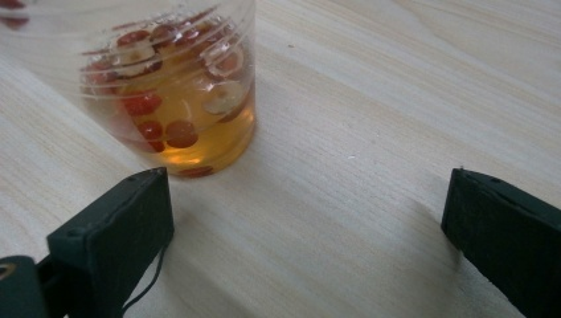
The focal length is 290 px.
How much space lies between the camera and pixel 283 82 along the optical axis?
12.8cm

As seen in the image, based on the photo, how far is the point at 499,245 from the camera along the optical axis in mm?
67

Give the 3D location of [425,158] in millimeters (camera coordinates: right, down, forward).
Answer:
(56, 0, 111)

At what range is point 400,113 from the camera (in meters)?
0.12

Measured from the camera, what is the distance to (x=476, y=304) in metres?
0.09

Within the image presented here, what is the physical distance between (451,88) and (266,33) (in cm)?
9.0

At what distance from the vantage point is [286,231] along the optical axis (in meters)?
0.10

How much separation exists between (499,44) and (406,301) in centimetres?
13.1

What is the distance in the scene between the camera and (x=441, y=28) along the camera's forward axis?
0.14 metres

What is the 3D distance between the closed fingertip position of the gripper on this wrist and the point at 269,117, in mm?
28

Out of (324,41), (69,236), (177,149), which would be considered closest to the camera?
(69,236)

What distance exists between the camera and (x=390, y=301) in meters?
0.09

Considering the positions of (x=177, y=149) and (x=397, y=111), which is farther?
(x=397, y=111)

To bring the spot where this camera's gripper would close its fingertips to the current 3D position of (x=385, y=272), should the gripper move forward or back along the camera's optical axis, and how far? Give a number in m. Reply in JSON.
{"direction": "back", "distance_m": 0.021}

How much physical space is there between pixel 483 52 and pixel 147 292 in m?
0.17

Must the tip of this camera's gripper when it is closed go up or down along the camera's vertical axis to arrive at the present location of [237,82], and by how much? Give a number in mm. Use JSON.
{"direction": "up", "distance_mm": 31}

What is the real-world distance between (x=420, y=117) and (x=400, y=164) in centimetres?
2.5

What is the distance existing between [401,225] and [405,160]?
26 millimetres

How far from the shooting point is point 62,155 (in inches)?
4.38

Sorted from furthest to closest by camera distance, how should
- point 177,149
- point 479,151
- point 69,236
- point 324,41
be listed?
point 324,41 → point 479,151 → point 177,149 → point 69,236

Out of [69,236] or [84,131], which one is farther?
[84,131]

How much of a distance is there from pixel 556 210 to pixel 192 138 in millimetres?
90

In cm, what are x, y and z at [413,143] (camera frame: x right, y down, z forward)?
(5.3, -0.6, 11.3)

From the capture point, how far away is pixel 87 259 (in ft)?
0.17

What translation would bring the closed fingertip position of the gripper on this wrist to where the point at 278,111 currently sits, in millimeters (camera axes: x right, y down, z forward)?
(-9, -26, 9)

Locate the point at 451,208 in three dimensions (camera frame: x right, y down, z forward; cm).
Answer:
(4.9, 1.4, 8.1)

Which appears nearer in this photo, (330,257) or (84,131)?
(330,257)
